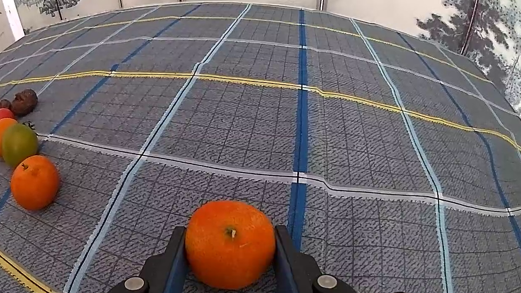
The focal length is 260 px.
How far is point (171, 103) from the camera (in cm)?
20.9
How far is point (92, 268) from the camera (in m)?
0.12
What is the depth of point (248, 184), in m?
0.15
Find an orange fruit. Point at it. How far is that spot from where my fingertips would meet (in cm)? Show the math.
Where the fingertips would meet: at (232, 239), depth ≈ 12.9 cm
Orange fruit: at (228, 236), depth ≈ 9.4 cm
Forward = object depth - fingertip depth = 9.4 - 12.9 = -3.5 cm
Right of the fingertips ≈ -0.2 cm
Down from the fingertips ≈ -1.1 cm
Distance = √(forward² + right² + down²) = √((-3.5)² + (-0.2)² + (-1.1)²) = 3.7 cm
